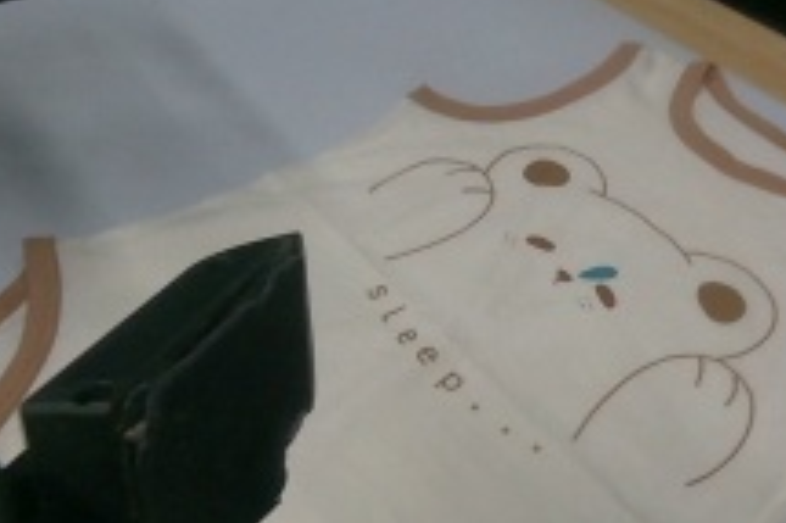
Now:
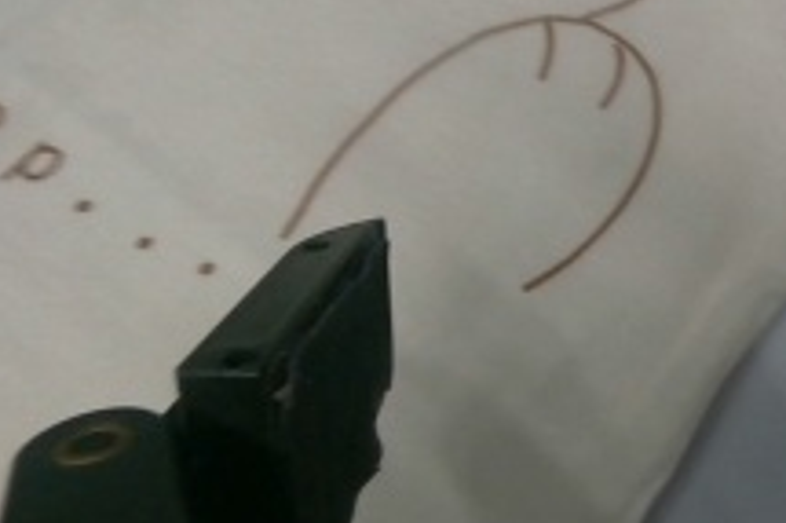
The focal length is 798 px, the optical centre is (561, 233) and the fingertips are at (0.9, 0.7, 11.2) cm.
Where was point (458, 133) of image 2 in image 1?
[656, 405]
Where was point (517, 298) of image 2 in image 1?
[682, 488]
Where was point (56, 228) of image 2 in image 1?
[462, 416]
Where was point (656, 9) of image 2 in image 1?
[754, 360]
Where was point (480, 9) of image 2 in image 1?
[666, 344]
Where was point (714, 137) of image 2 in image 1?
[779, 428]
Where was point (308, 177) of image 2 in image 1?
[584, 413]
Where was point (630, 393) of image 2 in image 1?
out of view
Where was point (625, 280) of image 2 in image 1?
[733, 488]
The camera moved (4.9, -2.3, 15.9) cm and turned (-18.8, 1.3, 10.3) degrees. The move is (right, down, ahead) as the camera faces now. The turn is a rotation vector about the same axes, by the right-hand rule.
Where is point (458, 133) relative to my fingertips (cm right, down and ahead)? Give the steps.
In image 1: (656, 405)
Lens distortion: small
Without the rotation = (656, 405) rotated by (18.8, -1.3, -10.3) degrees = (642, 124)
Shift in x = 642 - 458 = 184 px
Pixels from centre = 642 - 561 = 81 px
Depth = (focal length * move right - pixels from centre * move ahead) / shift = (798 * 4.9 - 81 * 15.9) / 184 = (3910.2 - 1287.9) / 184 = 2622.3 / 184 = 14.3 cm
Right of the camera = (x - centre x) * depth / focal length = (458 - 561) * 14.3 / 798 = -1.8 cm
Down from the camera = (y - centre y) * depth / focal length = (133 - 233) * 14.3 / 798 = -1.8 cm
From the fingertips = (right, down, depth) - fingertips = (-1.8, -1.8, 14.3) - (0.9, 0.7, 11.2) = (-2.7, -2.5, 3.1) cm
Between the fingers? no
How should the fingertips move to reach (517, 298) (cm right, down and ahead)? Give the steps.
In image 1: (682, 488)
Lens distortion: small
Without the rotation = (682, 488) rotated by (18.8, -1.3, -10.3) degrees = (677, 196)
Shift in x = 677 - 517 = 160 px
Pixels from centre = 677 - 561 = 116 px
Depth = (focal length * move right - pixels from centre * move ahead) / shift = (798 * 4.9 - 116 * 15.9) / 160 = (3910.2 - 1844.4) / 160 = 2065.8 / 160 = 12.9 cm
Right of the camera = (x - centre x) * depth / focal length = (517 - 561) * 12.9 / 798 = -0.7 cm
Down from the camera = (y - centre y) * depth / focal length = (298 - 233) * 12.9 / 798 = 1.1 cm
From the fingertips = (right, down, depth) - fingertips = (-0.7, 1.1, 12.9) - (0.9, 0.7, 11.2) = (-1.6, 0.4, 1.7) cm
Between the fingers? maybe
